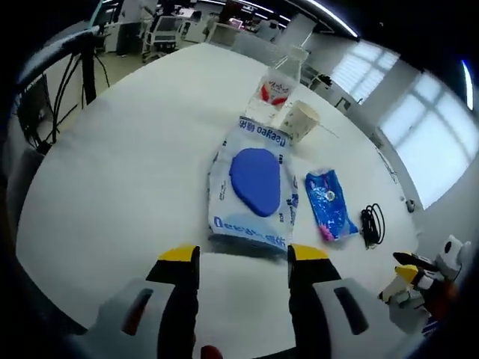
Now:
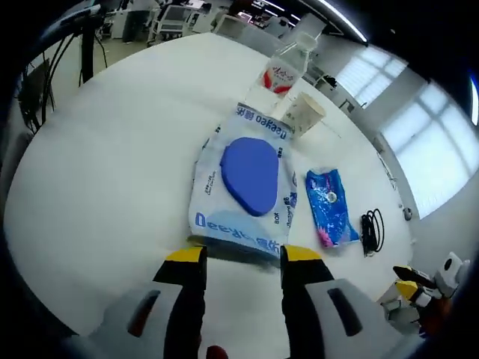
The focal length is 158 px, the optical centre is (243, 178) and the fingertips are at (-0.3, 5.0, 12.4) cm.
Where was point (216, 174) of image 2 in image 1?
[227, 183]
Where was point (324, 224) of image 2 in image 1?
[325, 221]
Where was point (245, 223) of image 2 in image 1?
[255, 222]
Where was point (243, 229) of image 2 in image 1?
[254, 228]
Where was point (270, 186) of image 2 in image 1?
[273, 190]
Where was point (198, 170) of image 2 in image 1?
[212, 181]
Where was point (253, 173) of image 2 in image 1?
[258, 180]
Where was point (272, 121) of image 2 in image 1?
[271, 131]
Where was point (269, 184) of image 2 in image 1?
[273, 188]
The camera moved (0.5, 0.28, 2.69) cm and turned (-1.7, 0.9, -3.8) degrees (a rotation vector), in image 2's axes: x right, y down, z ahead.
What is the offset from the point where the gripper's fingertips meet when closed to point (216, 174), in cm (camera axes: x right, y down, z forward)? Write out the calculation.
Same point in image 1: (227, 183)
Lens distortion: small
Without the rotation = (227, 183) rotated by (1.7, -0.9, 3.8) degrees = (224, 177)
Shift in x = 224 − 216 = 8 px, too small to triangulate
Depth ≈ 15.9 cm
Right of the camera = (x − centre x) × depth / focal length = (216 − 243) × 15.9 / 158 = -2.7 cm
Down from the camera = (y − centre y) × depth / focal length = (174 − 178) × 15.9 / 158 = -0.4 cm
Offset = (right, down, depth) − fingertips = (-2.7, -0.4, 15.9) − (-0.3, 5.0, 12.4) = (-2.4, -5.4, 3.5) cm
Between the fingers? no
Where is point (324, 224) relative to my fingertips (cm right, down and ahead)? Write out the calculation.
Same point in image 1: (325, 221)
Lens distortion: too large to triangulate
Depth ≈ 20.8 cm
Right of the camera ≈ 12.1 cm
Down from the camera ≈ 7.0 cm
Offset = (right, down, depth) − fingertips = (12.1, 7.0, 20.8) − (-0.3, 5.0, 12.4) = (12.4, 2.0, 8.4) cm
Between the fingers? no
